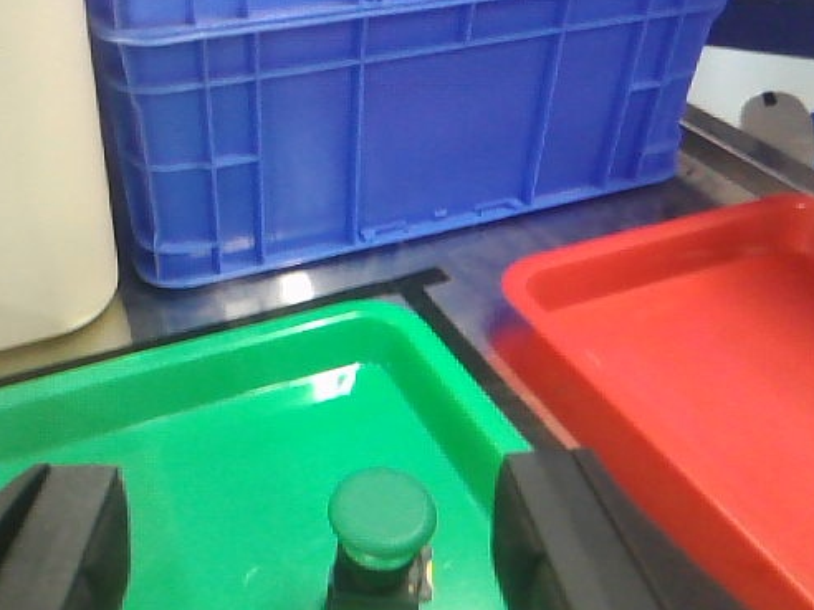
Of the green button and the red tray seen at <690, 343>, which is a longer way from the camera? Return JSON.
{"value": "red tray"}
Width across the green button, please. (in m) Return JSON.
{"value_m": 0.035}
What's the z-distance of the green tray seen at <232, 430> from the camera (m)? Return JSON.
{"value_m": 0.411}
